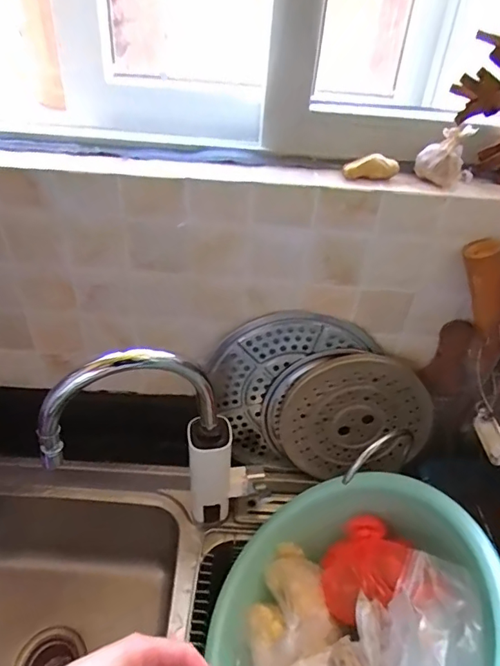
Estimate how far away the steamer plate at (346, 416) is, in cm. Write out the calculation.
Edge pixels: (277, 419), (433, 418)
Actual size: about 23.5 cm
Apparent size = sqrt((433 - 277)^2 + (419 - 418)^2) = 156 px
Focal length: about 490 px
Depth = focal length * actual size / apparent size = 490 * 23.5 / 156 = 73.8 cm
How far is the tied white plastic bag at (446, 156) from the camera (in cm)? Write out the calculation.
Edge pixels: (466, 124), (443, 188)
Actual size: about 8.0 cm
Apparent size = sqrt((466 - 443)^2 + (188 - 124)^2) = 68 px
Depth = focal length * actual size / apparent size = 490 * 8.0 / 68 = 57.6 cm
